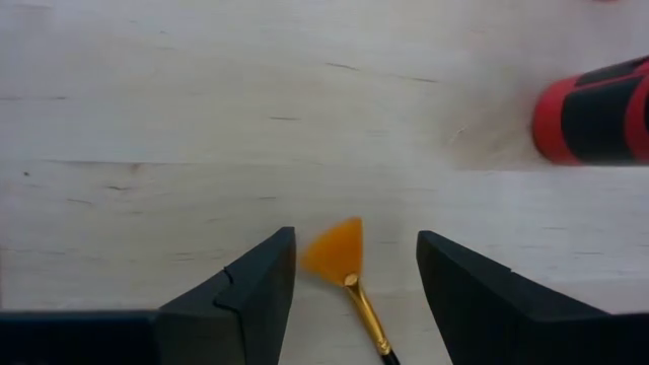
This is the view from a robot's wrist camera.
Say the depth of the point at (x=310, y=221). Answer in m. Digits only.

0.093

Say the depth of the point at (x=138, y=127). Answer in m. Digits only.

0.087

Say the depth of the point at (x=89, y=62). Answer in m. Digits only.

0.084

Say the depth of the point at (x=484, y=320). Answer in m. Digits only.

0.069

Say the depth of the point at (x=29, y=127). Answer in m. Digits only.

0.084

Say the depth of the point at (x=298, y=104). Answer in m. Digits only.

0.091

